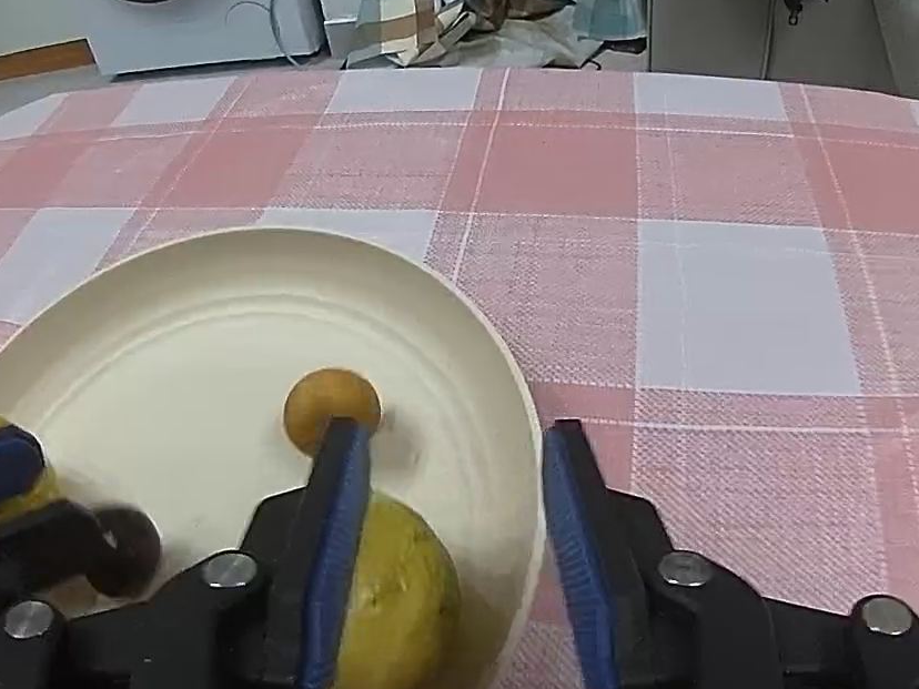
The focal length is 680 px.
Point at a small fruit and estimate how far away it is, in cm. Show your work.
Pixel: (320, 397)
Edges: (284, 425), (373, 388)
Apparent size = √((373 - 284)² + (425 - 388)²) = 96 px
Actual size ≈ 2.6 cm
Distance from the camera = focal length · actual size / apparent size = 680 · 2.6 / 96 = 18.4 cm
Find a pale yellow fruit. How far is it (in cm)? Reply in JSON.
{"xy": [406, 583], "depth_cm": 11.5}
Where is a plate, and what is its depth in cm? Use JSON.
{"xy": [153, 382], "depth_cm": 20.7}
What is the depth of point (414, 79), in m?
0.332
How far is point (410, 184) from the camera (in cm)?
27.2
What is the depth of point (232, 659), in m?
0.063
